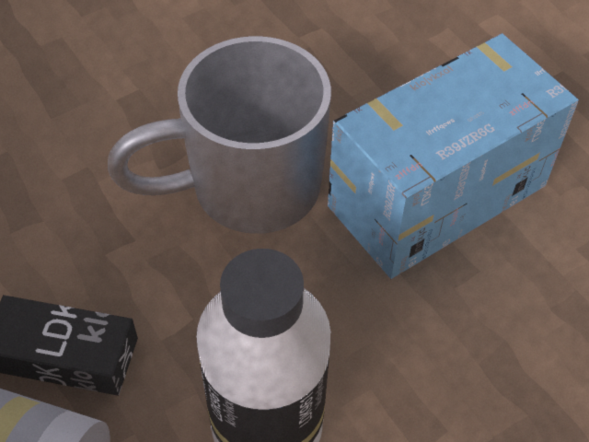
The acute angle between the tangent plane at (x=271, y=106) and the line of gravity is 3°.
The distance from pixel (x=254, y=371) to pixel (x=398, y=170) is 13 centimetres.
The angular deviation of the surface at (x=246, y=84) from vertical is 2°.
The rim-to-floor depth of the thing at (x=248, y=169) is 7 centimetres.
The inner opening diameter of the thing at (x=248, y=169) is 7 centimetres.
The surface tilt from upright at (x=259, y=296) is 90°.
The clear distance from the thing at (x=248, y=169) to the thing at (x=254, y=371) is 8 centimetres.
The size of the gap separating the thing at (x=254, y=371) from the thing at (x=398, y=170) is 7 centimetres.
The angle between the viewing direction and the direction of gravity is 35°.
